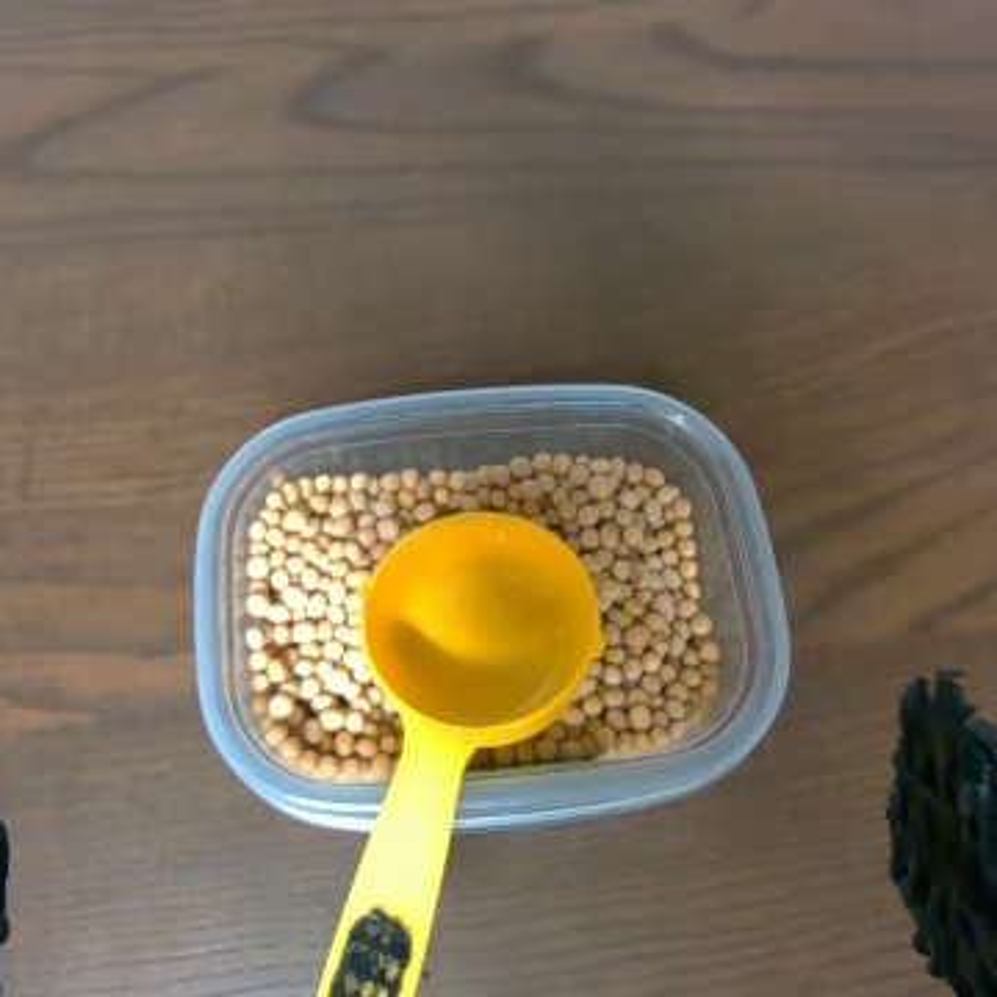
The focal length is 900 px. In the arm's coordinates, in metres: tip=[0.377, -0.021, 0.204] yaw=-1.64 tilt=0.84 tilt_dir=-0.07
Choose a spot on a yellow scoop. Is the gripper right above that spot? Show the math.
Yellow scoop: at (486, 641)
Spot straight below the gripper: (416, 856)
Gap right in the image ≈ 0.019 m
Gap up in the image ≈ 0.056 m
Image right, in the arm's axes = (cos(yaw), sin(yaw)) = (cos(-1.64), sin(-1.64)) = (-0.069, -0.998)
Image up, in the arm's axes = (-sin(yaw), cos(yaw)) = (0.998, -0.069)
Move = gap right × image right + gap up × image up = 0.019 × (-0.069, -0.998) + 0.056 × (0.998, -0.069) = (0.055, -0.023) m
Goal = tip + move = (0.377, -0.021) + (0.055, -0.023) = (0.432, -0.044) m
Length of the move = √(0.055² + (-0.023)²) = 0.060 m
Lined up (within 0.02 m)? 0.060 ≥ 0.02, so no
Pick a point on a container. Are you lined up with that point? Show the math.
Container: at (450, 430)
Spot straight below the gripper: (416, 856)
Gap right in the image ≈ 0.010 m
Gap up in the image ≈ 0.119 m
Image right, in the arm's axes = (cos(yaw), sin(yaw)) = (cos(-1.64), sin(-1.64)) = (-0.069, -0.998)
Image up, in the arm's axes = (-sin(yaw), cos(yaw)) = (0.998, -0.069)
Move = gap right × image right + gap up × image up = 0.010 × (-0.069, -0.998) + 0.119 × (0.998, -0.069) = (0.118, -0.018) m
Goal = tip + move = (0.377, -0.021) + (0.118, -0.018) = (0.495, -0.039) m
Length of the move = √(0.118² + (-0.018)²) = 0.119 m
Lined up (within 0.02 m)? 0.119 ≥ 0.02, so no
